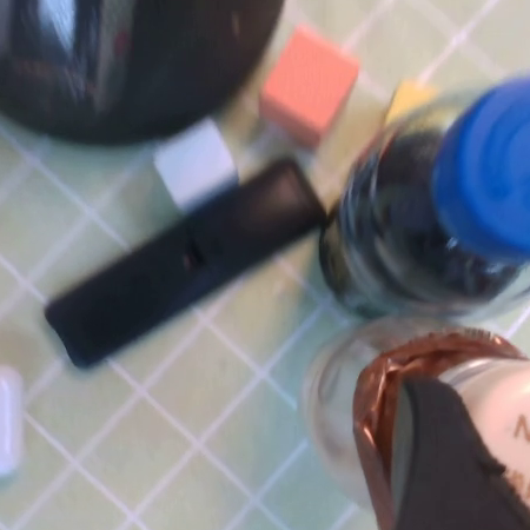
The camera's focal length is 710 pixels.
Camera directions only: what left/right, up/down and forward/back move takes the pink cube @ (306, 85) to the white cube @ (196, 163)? 2.0 in left; 1.4 in down; 0.0 in back
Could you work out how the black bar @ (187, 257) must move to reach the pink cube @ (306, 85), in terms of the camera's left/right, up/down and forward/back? 2.3 in right; 3.1 in up; 0.7 in back
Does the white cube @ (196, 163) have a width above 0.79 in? Yes
